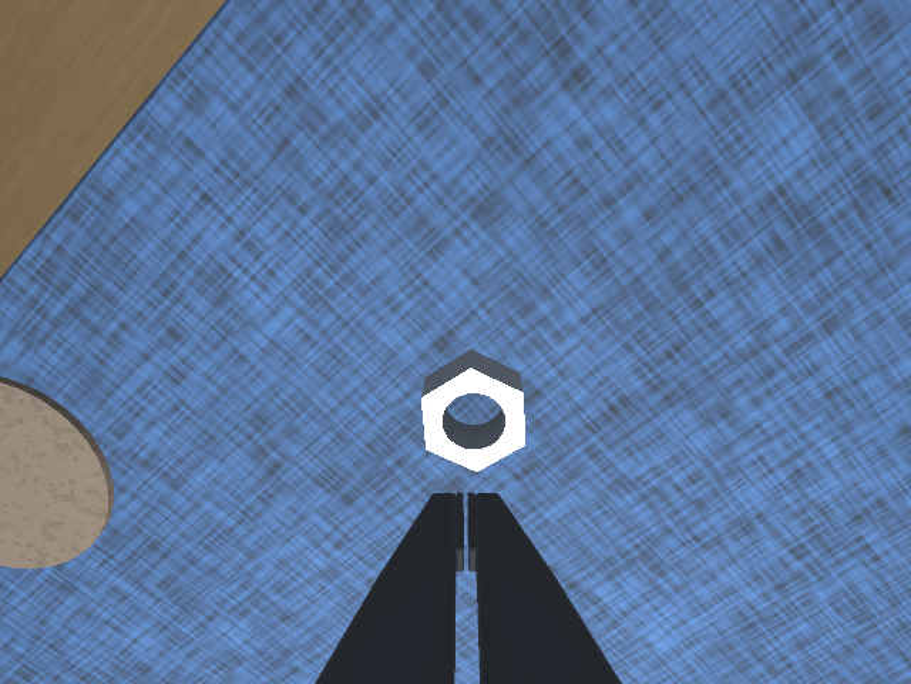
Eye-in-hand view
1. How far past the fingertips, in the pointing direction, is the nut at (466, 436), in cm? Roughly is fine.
7
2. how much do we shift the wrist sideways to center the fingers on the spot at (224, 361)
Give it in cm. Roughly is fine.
left: 10
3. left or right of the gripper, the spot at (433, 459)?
left
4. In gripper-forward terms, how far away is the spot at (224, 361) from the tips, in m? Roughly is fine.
0.08
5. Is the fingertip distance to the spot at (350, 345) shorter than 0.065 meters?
No.
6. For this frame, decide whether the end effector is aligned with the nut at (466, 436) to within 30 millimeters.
Yes.
